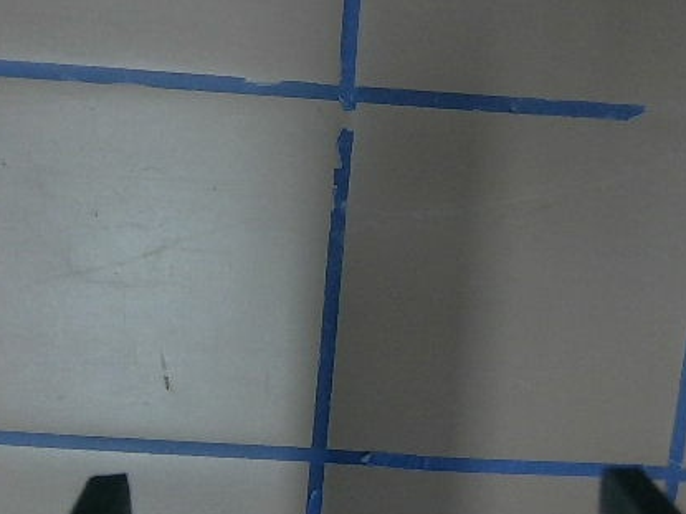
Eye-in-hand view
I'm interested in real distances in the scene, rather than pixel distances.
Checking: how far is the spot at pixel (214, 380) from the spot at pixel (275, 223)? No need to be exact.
0.11 metres

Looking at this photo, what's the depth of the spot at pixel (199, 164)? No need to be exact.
0.47 metres

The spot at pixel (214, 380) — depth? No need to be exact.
0.50 metres

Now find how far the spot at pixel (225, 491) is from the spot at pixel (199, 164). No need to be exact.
0.22 metres

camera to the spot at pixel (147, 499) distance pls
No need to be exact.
0.52 metres

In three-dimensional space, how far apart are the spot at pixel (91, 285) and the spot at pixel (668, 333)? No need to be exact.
0.38 metres

